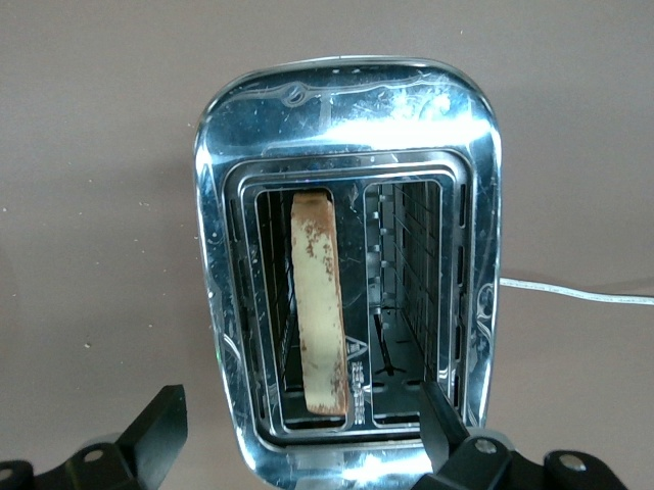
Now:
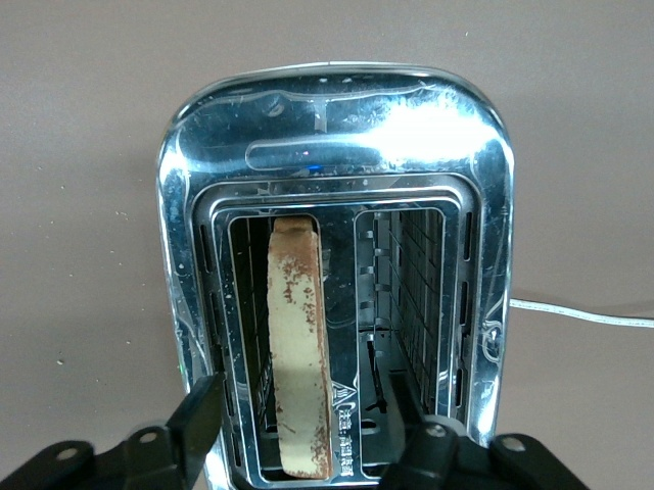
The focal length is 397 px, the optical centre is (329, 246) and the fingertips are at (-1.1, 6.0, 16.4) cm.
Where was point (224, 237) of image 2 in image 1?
[251, 208]
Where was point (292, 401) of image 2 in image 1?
[315, 340]
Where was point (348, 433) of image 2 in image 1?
[361, 386]
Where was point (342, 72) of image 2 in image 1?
[352, 64]
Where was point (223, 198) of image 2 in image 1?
[250, 175]
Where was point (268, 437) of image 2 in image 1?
[287, 396]
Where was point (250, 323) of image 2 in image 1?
[272, 289]
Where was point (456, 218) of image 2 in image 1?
[451, 189]
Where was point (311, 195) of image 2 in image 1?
[326, 171]
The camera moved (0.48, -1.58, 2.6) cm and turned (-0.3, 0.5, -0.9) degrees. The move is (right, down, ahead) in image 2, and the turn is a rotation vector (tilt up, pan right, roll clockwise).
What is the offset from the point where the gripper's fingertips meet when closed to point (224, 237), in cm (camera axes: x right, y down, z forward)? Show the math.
Same point in image 1: (251, 208)
Lens distortion: small
Without the rotation = (251, 208) rotated by (0.3, -0.5, 0.9) degrees = (248, 205)
Shift in y = 205 - 237 = -32 px
Pixels from centre = 205 - 246 = -41 px
Depth = (focal length * move down - pixels from centre * move ahead) / shift = (397 * (-1.58) - (-41) * 2.6) / (-32) = (-627.26 - (-106.6)) / (-32) = -520.66 / (-32) = 16.3 cm
Right of the camera = (x - centre x) * depth / focal length = (224 - 329) * 16.3 / 397 = -4.3 cm
Down from the camera = (y - centre y) * depth / focal length = (237 - 246) * 16.3 / 397 = -0.4 cm
From the fingertips = (right, down, depth) - fingertips = (-4.3, -0.4, 16.3) - (-1.1, 6.0, 16.4) = (-3.2, -6.4, -0.1) cm
Between the fingers? no
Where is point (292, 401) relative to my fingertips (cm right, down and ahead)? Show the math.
Same point in image 1: (315, 340)
Lens distortion: small
Without the rotation = (315, 340) rotated by (0.3, -0.5, 0.9) degrees = (310, 338)
Shift in y = 338 - 401 = -63 px
Pixels from centre = 338 - 246 = 92 px
Depth = (focal length * move down - pixels from centre * move ahead) / shift = (397 * (-1.58) - 92 * 2.6) / (-63) = (-627.26 - 239.2) / (-63) = -866.46 / (-63) = 13.8 cm
Right of the camera = (x - centre x) * depth / focal length = (292 - 329) * 13.8 / 397 = -1.3 cm
Down from the camera = (y - centre y) * depth / focal length = (401 - 246) * 13.8 / 397 = 5.4 cm
From the fingertips = (right, down, depth) - fingertips = (-1.3, 5.4, 13.8) - (-1.1, 6.0, 16.4) = (-0.2, -0.6, -2.6) cm
Between the fingers? maybe
